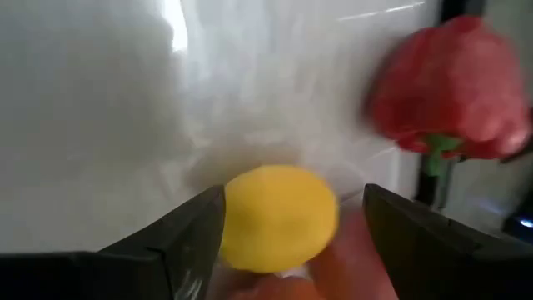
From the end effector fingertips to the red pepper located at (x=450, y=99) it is 9 centimetres.
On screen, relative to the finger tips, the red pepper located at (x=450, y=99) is higher.
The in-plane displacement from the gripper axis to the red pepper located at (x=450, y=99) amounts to 8 centimetres right and 3 centimetres up.
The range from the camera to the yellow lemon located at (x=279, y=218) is 12 centimetres.
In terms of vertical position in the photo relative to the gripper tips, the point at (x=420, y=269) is further down.
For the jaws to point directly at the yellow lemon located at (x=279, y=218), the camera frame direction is down.
